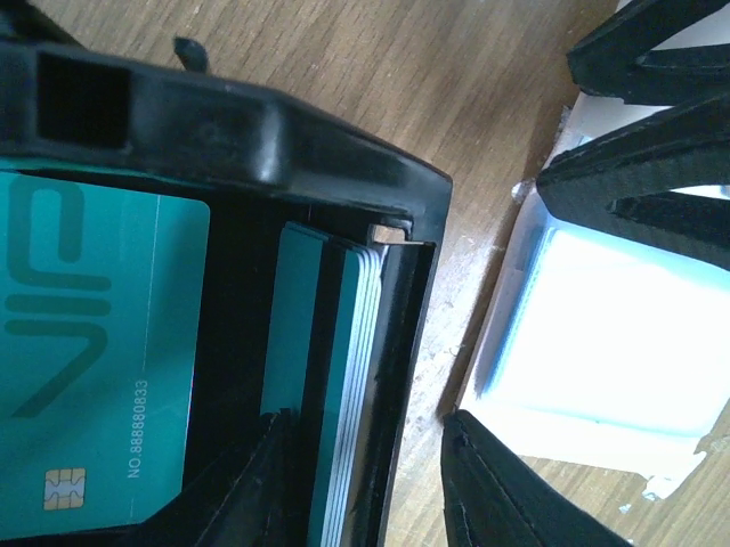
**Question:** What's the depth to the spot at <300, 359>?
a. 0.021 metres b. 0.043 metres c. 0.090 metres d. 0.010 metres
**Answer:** c

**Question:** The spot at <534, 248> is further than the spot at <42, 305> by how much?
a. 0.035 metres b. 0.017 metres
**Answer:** a

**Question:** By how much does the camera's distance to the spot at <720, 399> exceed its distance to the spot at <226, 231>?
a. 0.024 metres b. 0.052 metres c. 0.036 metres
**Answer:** b

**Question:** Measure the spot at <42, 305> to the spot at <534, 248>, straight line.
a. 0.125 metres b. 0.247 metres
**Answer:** a

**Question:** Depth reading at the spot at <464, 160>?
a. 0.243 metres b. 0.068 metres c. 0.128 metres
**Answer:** c

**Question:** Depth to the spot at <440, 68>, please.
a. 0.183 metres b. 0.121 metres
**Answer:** b

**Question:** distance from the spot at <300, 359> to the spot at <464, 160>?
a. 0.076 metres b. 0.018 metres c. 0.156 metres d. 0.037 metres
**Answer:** a

